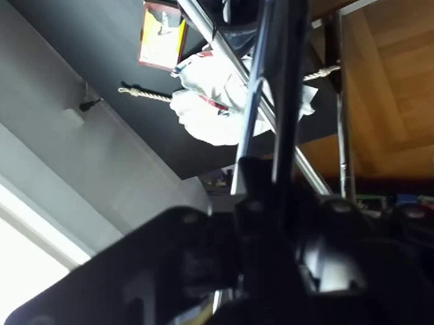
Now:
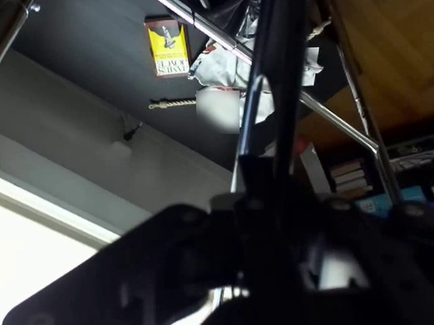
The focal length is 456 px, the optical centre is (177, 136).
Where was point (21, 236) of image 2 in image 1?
out of view
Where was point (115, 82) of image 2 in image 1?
[89, 51]
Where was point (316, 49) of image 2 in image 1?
[314, 90]
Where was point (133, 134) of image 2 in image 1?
[92, 106]
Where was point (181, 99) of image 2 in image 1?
[156, 93]
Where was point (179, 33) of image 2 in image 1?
[178, 26]
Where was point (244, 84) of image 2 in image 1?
[228, 102]
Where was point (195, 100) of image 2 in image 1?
[171, 99]
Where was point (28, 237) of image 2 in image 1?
out of view
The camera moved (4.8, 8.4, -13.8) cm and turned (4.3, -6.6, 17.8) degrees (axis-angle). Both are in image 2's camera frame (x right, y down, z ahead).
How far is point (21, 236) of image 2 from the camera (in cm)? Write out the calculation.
Match in image 1: out of view, so can't triangulate
Estimated depth ≈ 114.1 cm
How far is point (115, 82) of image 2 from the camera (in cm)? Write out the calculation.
Match in image 1: (89, 51)
Lens distortion: small
Corrected for the turn = (89, 51) rotated by (-4.3, 6.6, -17.8) degrees = (126, 109)
Parallax in y = 109 - 82 = 27 px
Pixels from centre = 109 - 136 = -27 px
Depth = (focal length * move down - pixels from centre * move ahead) / parallax = (456 * 8.4 - (-27) * (-13.8)) / 27 = (3830.4 - 372.6) / 27 = 3457.8 / 27 = 128.1 cm
